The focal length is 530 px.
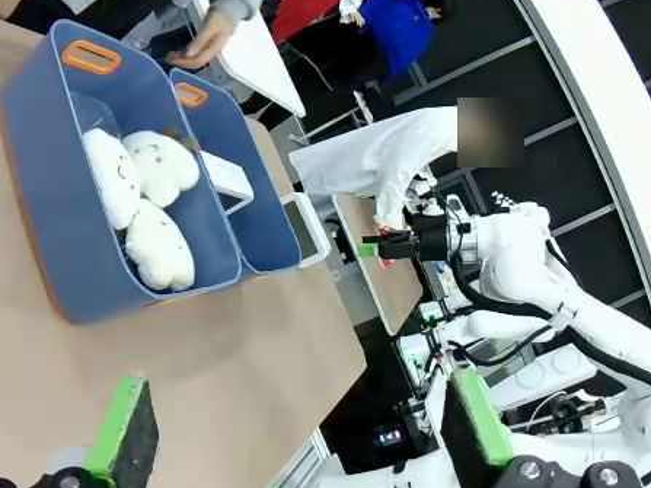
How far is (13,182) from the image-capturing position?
1.357 ft

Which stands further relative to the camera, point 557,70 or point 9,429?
point 557,70

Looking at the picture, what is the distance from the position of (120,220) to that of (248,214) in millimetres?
306

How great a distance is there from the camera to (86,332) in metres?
0.43

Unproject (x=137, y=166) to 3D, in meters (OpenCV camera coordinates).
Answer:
(-0.191, -0.079, 0.511)

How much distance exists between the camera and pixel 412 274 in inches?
112.01

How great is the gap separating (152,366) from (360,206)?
1.88m

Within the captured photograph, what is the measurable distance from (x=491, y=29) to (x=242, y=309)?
4520 millimetres

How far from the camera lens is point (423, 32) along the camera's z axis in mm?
3081

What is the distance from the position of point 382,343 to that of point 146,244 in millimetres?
1656

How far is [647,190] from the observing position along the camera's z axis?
12.919 ft

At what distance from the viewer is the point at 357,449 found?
2669mm

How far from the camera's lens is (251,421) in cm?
62.3

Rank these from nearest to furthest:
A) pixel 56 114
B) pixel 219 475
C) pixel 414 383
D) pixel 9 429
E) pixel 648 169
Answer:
pixel 9 429, pixel 56 114, pixel 219 475, pixel 414 383, pixel 648 169

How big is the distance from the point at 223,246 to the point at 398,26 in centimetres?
285.4

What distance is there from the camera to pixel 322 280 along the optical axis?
110.1 cm

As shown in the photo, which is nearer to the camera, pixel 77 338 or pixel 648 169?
pixel 77 338

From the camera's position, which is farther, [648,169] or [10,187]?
[648,169]

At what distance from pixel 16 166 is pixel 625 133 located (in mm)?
4629

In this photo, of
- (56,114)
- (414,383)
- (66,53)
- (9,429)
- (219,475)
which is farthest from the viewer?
(414,383)

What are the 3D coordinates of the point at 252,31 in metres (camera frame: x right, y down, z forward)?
(-0.224, -0.668, 1.556)

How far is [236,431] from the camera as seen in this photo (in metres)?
0.58

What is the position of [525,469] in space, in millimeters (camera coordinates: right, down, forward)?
(42, 46, 97)
